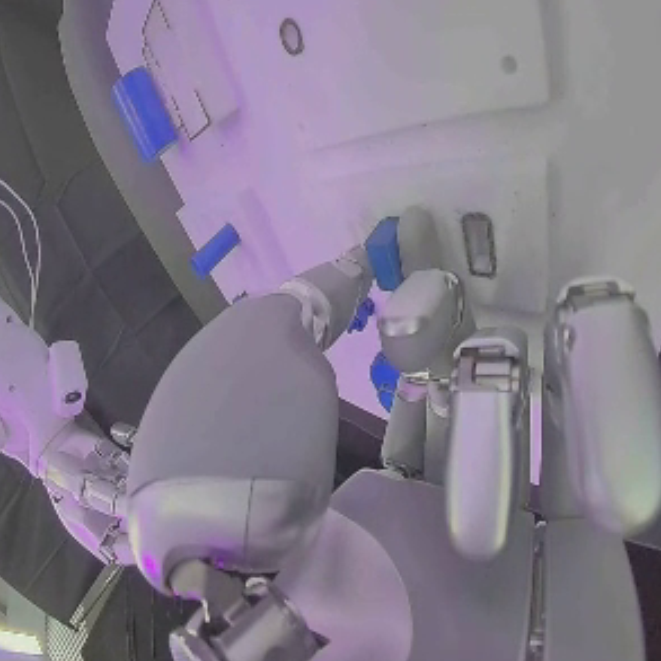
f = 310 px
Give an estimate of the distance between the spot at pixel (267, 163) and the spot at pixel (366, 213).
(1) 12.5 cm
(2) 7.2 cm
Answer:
(2)
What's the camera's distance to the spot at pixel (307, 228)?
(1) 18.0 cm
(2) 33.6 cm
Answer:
(1)
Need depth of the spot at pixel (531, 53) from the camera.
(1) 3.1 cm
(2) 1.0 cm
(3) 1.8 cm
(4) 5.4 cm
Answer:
(4)
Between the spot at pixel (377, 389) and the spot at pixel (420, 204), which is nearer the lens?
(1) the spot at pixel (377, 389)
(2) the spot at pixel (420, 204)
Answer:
(2)
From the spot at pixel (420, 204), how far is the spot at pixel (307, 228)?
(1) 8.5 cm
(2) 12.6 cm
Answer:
(1)
